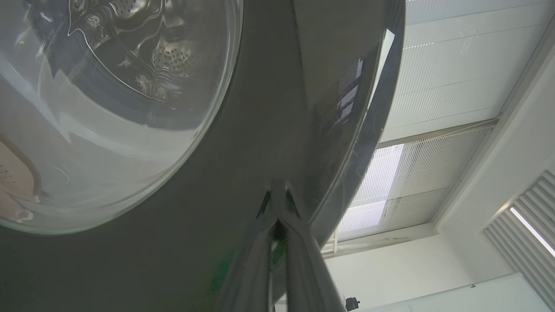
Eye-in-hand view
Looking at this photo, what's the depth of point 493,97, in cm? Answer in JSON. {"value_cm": 147.3}
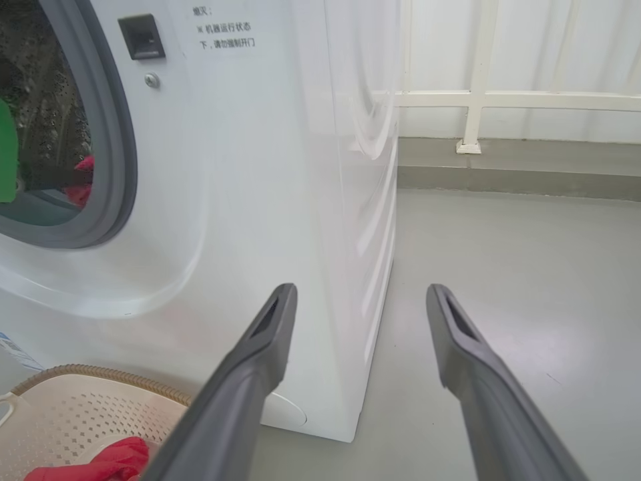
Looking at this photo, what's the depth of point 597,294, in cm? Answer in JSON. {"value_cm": 55.0}
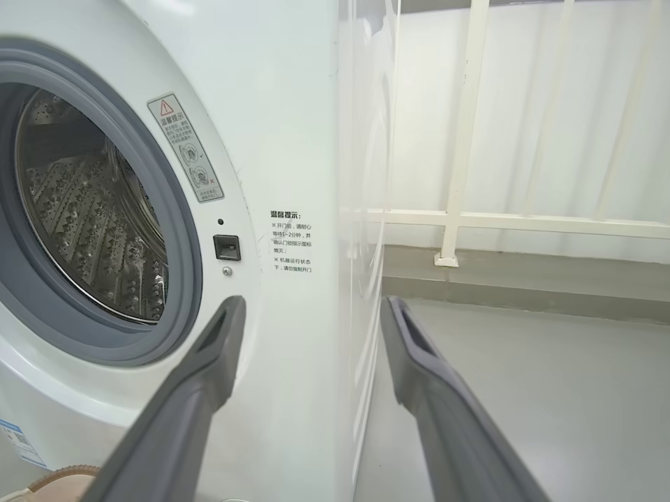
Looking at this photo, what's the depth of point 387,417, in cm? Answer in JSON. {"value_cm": 65.4}
